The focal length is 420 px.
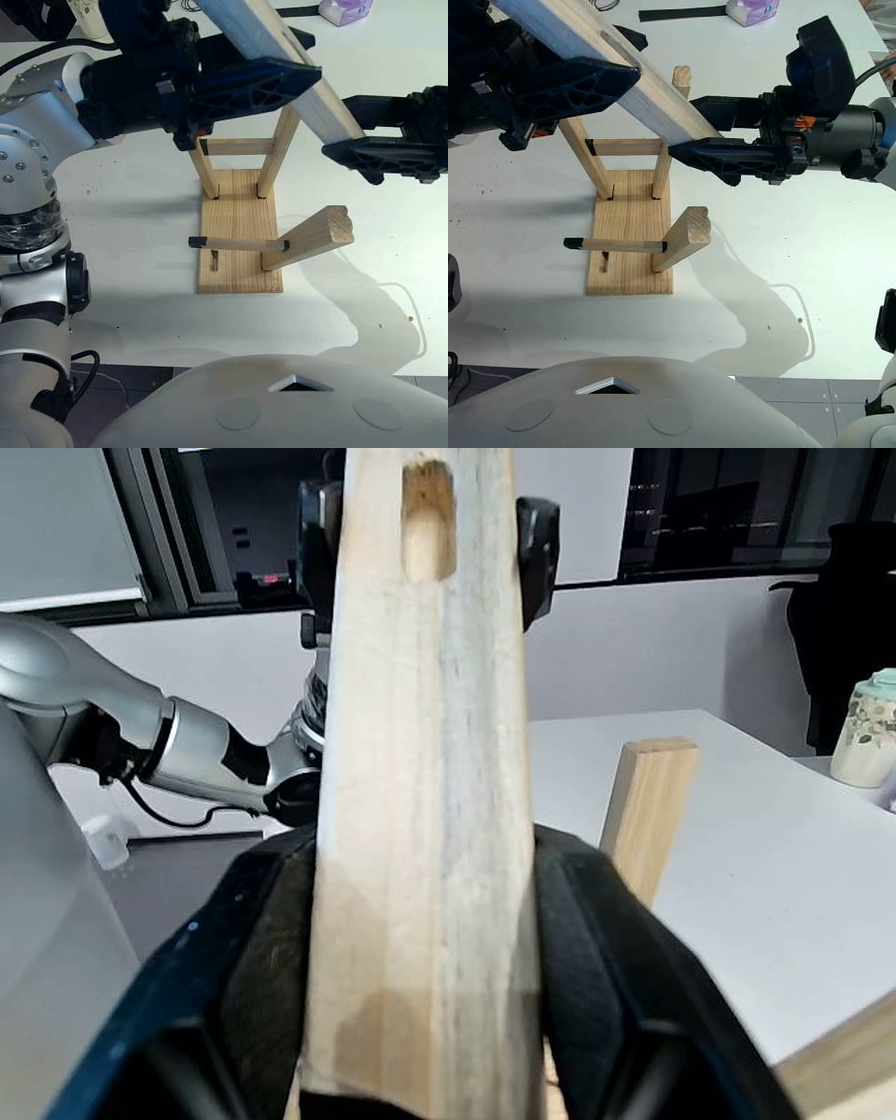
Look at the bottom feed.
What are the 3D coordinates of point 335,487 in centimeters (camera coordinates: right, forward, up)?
(-2.6, 10.4, 7.8)

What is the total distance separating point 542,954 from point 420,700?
0.169 ft

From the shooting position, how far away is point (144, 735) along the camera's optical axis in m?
0.30

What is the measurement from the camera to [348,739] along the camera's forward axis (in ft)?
0.27

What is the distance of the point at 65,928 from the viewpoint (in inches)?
10.52

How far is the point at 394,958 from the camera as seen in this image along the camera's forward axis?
0.231ft

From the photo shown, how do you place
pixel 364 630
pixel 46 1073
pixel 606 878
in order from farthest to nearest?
pixel 46 1073 → pixel 364 630 → pixel 606 878

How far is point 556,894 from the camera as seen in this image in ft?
0.22

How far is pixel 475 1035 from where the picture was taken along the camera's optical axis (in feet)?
0.22

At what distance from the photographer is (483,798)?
0.08m

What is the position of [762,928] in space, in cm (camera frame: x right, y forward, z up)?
(29.4, 39.0, -11.2)

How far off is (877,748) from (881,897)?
27.4 centimetres

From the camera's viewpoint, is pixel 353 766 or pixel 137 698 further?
pixel 137 698

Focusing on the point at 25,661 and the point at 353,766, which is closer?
the point at 353,766

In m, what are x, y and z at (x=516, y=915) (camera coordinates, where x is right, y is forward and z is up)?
(0.013, 0.071, -0.018)

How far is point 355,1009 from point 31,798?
294 millimetres

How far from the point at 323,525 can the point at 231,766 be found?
27.6 centimetres

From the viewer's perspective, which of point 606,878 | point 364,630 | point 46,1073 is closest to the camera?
point 606,878

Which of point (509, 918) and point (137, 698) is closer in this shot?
point (509, 918)

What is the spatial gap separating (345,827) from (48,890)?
0.29 meters

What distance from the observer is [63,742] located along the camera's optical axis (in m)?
0.28

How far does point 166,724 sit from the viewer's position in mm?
313
